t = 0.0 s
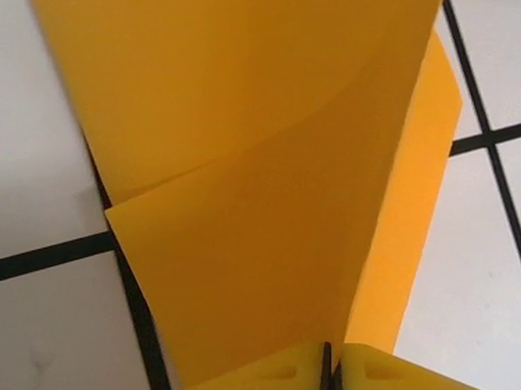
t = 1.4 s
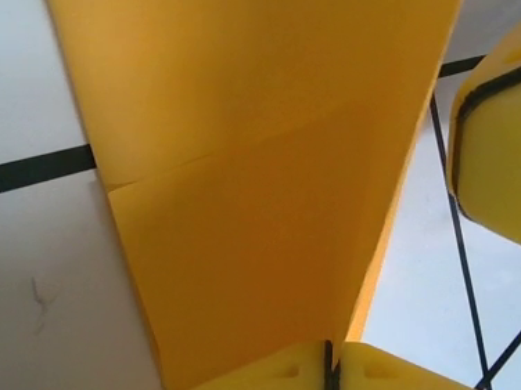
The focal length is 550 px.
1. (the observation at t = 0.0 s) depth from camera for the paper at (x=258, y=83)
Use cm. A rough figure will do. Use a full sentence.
As far as I can tell, the paper at (x=258, y=83) is 13 cm from the camera.
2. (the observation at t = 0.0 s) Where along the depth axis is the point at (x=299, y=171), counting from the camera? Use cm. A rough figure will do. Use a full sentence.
The point at (x=299, y=171) lies at roughly 13 cm from the camera.
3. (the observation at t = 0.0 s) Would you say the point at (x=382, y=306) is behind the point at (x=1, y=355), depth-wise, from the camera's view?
Yes
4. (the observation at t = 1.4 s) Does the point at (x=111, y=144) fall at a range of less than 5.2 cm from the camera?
No
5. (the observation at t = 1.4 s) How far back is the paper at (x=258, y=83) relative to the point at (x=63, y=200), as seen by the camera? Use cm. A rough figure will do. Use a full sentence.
Compared with the point at (x=63, y=200), the paper at (x=258, y=83) is farther from the lens by 3 cm.
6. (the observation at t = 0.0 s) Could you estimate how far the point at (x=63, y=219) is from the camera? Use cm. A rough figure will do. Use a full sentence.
The range from the camera to the point at (x=63, y=219) is 11 cm.
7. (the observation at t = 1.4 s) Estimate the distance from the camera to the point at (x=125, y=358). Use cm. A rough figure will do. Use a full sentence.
The picture puts the point at (x=125, y=358) at a depth of 9 cm.
